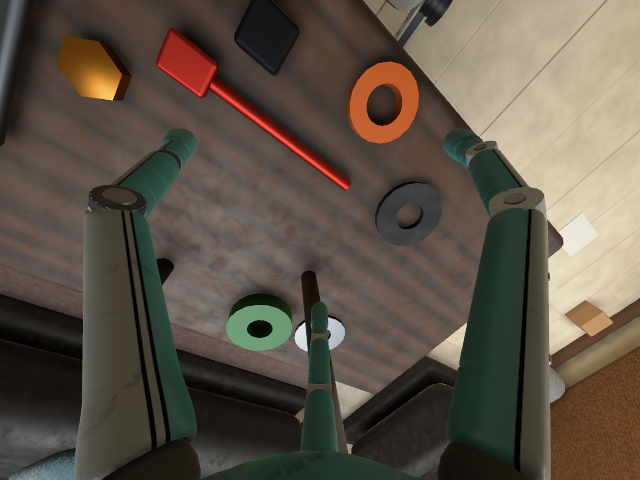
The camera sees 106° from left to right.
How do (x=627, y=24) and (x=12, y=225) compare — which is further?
(x=627, y=24)

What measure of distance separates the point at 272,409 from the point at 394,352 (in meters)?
1.534

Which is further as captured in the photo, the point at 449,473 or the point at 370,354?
the point at 370,354

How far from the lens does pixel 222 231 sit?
0.354 metres

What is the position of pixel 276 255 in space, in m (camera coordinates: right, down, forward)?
(-0.069, 0.025, 0.385)

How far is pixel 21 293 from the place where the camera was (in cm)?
123.0

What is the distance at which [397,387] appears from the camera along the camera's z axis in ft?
6.494

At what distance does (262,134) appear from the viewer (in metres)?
0.300

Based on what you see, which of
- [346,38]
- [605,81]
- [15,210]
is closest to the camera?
[346,38]

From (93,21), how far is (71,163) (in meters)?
0.153

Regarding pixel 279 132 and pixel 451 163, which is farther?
pixel 451 163

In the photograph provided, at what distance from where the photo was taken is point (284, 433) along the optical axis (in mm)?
1543

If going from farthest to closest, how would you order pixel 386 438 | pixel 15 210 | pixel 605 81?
pixel 386 438 > pixel 605 81 > pixel 15 210

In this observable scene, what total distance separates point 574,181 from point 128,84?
1.960 metres

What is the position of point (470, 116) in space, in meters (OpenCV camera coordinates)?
(0.691, -0.567, 1.112)

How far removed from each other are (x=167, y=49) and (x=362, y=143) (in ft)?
0.748

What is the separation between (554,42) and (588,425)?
8.367 feet

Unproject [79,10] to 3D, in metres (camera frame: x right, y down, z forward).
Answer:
(-0.228, -0.218, 0.230)

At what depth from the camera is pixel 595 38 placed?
102.4 centimetres

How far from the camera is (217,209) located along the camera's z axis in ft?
1.108

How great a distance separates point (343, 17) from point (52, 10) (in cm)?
27.8

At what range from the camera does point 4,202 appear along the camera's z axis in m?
0.300

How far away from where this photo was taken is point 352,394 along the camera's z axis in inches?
82.49
